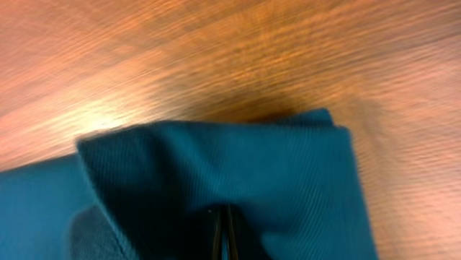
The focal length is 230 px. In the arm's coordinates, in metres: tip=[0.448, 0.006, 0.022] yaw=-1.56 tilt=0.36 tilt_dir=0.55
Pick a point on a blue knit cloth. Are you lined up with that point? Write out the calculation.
Blue knit cloth: pixel (170, 168)
Going straight down, the gripper lands at: (235, 196)
Error right in the image ≈ -0.035 m
Error up in the image ≈ 0.011 m
Image right, in the arm's axes = (cos(yaw), sin(yaw)) = (cos(-1.56), sin(-1.56)) = (0.011, -1.000)
Image up, in the arm's axes = (-sin(yaw), cos(yaw)) = (1.000, 0.011)
Move = error right × image right + error up × image up = -0.035 × (0.011, -1.000) + 0.011 × (1.000, 0.011) = (0.011, 0.035) m
Target = tip + move = (0.448, 0.006) + (0.011, 0.035) = (0.459, 0.041) m
Distance to move = √(0.011² + 0.035²) = 0.037 m
Lined up (within 0.02 m)? 0.037 ≥ 0.02, so no
